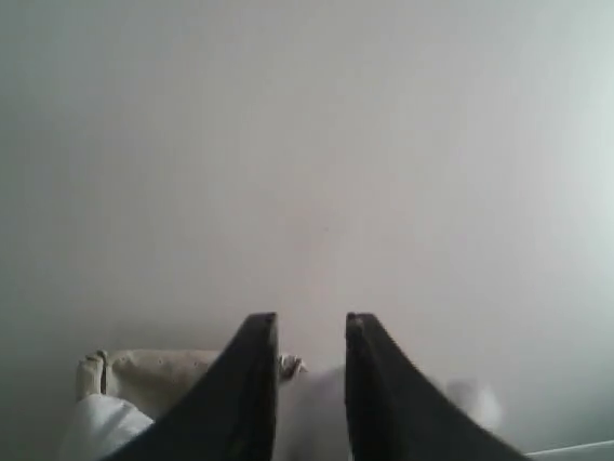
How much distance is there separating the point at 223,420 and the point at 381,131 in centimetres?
82.6

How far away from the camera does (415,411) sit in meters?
0.079

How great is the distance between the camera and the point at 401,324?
102.6 centimetres

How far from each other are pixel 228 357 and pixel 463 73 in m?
0.897

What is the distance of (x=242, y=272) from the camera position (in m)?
0.846

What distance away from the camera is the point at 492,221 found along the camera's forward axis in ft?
3.407

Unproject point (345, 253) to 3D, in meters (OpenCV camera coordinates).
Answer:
(0.066, 0.040, 0.919)

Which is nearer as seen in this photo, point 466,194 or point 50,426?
point 50,426

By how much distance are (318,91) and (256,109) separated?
0.333 feet

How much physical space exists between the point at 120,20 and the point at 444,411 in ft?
2.275

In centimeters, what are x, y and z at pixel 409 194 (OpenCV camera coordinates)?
(18.0, -6.4, 93.4)

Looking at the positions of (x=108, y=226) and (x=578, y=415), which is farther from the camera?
(x=578, y=415)

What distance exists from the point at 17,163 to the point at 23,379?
12.04 inches

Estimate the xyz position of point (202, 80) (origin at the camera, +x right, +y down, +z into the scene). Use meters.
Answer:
(-0.143, -0.205, 0.723)

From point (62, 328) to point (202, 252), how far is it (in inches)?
8.57

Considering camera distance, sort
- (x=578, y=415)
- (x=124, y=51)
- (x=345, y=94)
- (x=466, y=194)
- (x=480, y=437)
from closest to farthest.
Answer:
(x=480, y=437)
(x=124, y=51)
(x=345, y=94)
(x=466, y=194)
(x=578, y=415)

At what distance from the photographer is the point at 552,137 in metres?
1.033

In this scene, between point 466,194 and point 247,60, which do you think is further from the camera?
point 466,194

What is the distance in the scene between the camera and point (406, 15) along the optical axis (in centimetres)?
81.5

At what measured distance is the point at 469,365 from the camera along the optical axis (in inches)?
45.01

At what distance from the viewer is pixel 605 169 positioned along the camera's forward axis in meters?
1.124

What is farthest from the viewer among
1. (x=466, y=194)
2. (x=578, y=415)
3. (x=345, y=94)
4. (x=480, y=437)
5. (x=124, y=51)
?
(x=578, y=415)

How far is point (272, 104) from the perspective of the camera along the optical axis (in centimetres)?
77.6
